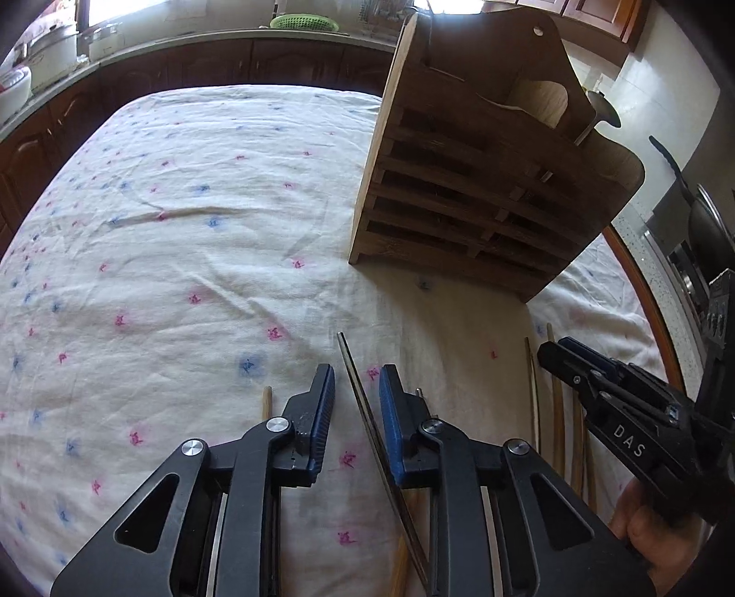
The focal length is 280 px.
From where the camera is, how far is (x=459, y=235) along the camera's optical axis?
14.2cm

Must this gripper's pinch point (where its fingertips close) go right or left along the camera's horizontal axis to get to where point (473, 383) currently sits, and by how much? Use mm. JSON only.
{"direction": "right", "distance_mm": 66}

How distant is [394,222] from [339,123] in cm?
21.1

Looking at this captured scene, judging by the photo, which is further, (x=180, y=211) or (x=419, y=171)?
(x=180, y=211)

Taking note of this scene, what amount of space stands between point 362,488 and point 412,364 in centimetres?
6.6

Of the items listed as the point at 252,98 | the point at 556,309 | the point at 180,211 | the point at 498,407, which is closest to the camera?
the point at 498,407

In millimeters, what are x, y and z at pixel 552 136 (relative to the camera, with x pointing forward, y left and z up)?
(84, -85, 71)

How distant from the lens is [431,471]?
66 mm

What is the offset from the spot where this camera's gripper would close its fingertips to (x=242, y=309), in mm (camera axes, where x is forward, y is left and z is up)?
(3, 55, 31)

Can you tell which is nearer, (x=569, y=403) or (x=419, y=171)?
(x=419, y=171)

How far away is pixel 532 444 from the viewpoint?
0.412 ft

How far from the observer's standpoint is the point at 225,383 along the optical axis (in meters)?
0.112

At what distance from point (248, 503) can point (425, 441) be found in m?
0.052

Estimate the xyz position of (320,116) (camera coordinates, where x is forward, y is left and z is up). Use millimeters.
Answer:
(275, 38, 212)

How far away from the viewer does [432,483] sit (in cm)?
6.6

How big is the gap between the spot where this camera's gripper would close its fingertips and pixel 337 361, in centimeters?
1.0

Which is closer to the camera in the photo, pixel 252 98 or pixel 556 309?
pixel 556 309

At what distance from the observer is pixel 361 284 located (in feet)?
0.521

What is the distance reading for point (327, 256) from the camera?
0.164m

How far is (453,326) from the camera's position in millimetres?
158

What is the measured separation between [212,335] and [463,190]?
136 mm

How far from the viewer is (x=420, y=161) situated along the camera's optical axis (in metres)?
0.109

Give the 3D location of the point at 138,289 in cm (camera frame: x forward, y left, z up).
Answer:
(12.3, 11.8, 0.7)

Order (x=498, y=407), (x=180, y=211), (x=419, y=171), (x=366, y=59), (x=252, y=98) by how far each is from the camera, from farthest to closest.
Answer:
(x=366, y=59), (x=252, y=98), (x=180, y=211), (x=498, y=407), (x=419, y=171)

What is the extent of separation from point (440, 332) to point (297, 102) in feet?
1.075

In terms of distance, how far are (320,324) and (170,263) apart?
94mm

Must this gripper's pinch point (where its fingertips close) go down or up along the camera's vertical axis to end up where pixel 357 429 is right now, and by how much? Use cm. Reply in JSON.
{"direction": "down", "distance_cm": 2.1}
